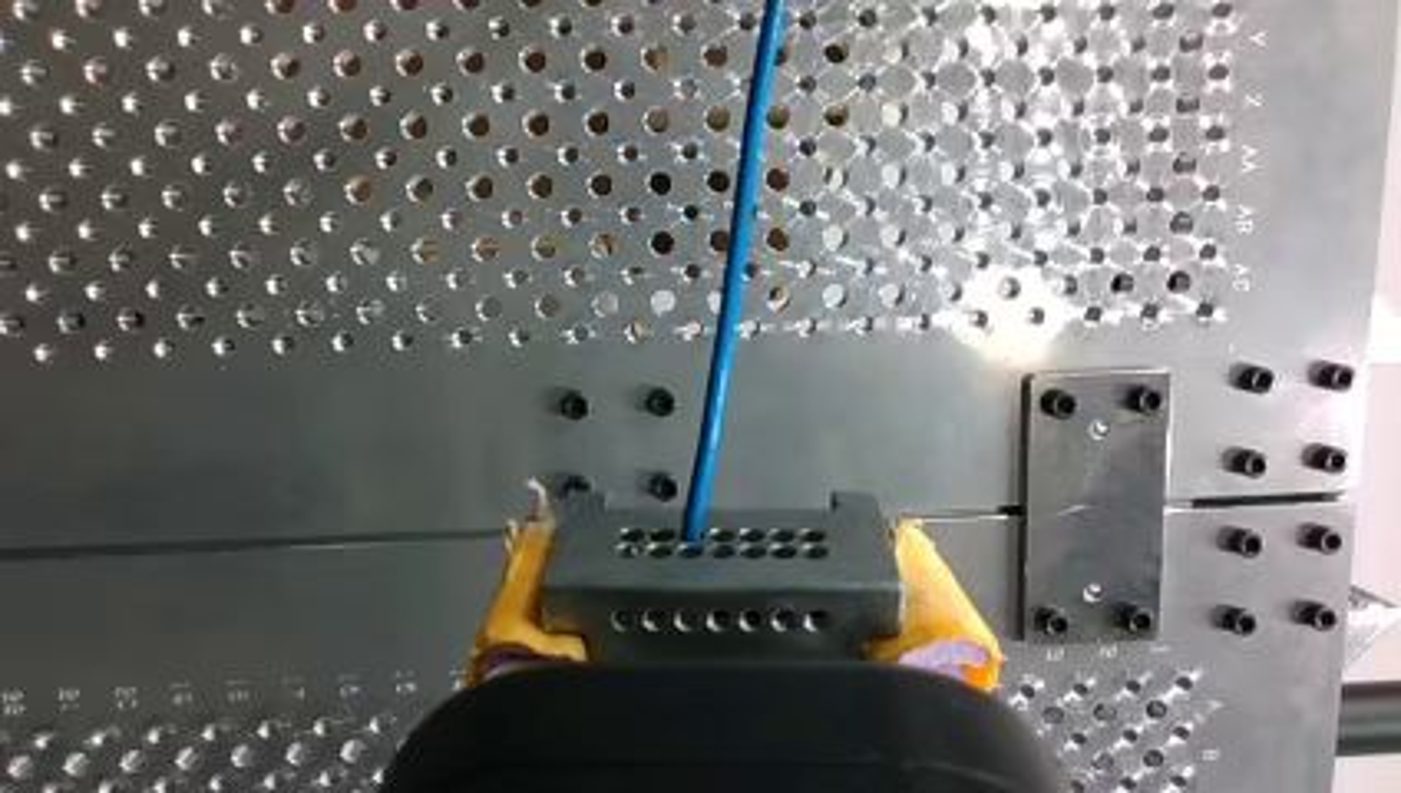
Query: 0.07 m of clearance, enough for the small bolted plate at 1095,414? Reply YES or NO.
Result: YES.
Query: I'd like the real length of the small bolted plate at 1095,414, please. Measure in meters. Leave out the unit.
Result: 0.098
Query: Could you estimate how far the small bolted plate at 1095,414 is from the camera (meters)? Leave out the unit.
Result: 0.351
